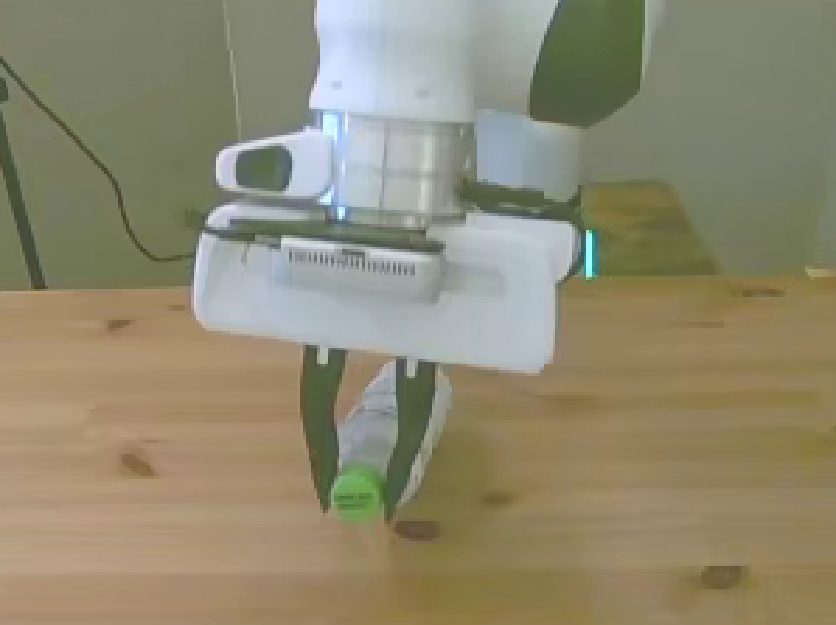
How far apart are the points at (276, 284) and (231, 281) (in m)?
0.025
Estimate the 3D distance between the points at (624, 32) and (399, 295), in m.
0.184
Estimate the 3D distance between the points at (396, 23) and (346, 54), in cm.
3.0
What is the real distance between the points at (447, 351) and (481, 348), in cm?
1.8
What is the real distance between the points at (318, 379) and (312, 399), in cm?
1.2
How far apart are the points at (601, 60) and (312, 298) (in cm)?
19.9
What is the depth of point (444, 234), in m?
0.566
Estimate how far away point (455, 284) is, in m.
0.574
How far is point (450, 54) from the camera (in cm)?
53.7
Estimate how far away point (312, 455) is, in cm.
61.9
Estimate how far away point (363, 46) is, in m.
0.531
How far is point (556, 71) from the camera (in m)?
0.593
